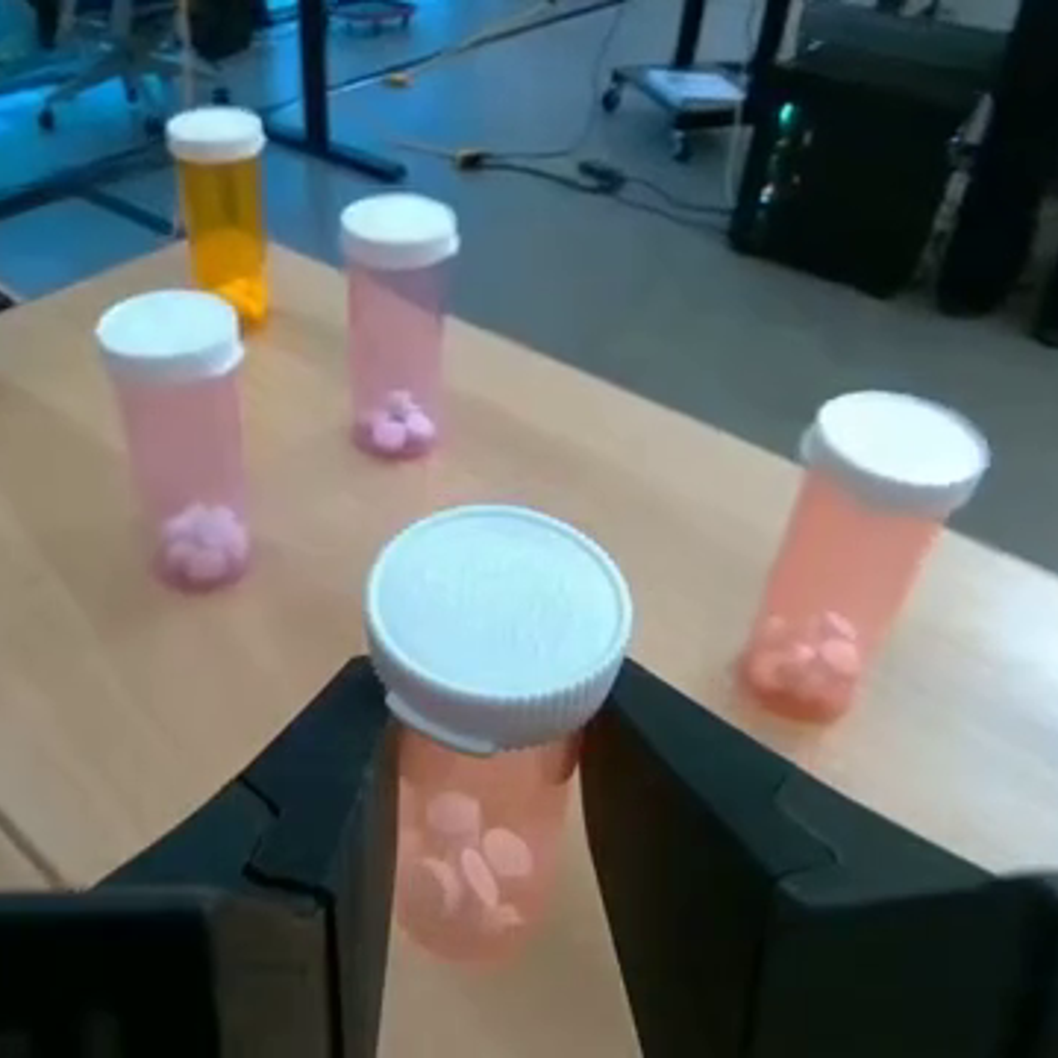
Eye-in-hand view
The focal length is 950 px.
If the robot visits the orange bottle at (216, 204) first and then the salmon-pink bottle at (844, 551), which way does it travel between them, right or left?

right

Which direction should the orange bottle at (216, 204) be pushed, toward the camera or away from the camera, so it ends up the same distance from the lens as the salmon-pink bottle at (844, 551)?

toward the camera

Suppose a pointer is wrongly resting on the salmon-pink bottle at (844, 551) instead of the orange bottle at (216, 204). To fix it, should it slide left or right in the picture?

left

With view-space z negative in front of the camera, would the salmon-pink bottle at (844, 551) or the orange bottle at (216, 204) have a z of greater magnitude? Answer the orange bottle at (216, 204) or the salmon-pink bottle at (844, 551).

the orange bottle

